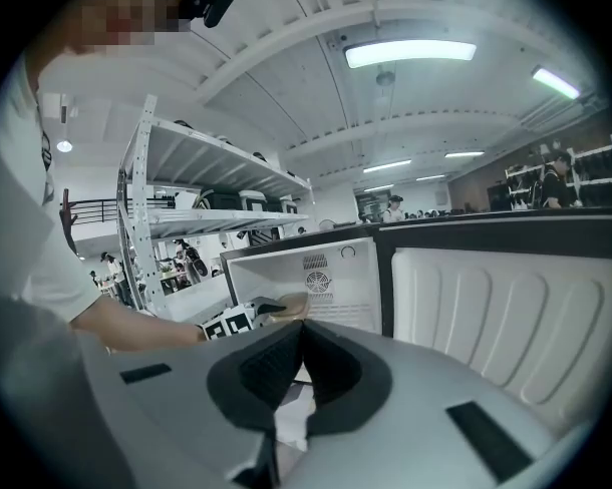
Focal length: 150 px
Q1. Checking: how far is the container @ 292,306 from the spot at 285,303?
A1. Around 1.7 in

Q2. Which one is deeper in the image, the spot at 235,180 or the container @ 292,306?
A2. The spot at 235,180

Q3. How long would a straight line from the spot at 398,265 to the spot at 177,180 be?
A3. Around 56.7 in

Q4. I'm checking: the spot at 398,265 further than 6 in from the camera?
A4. Yes

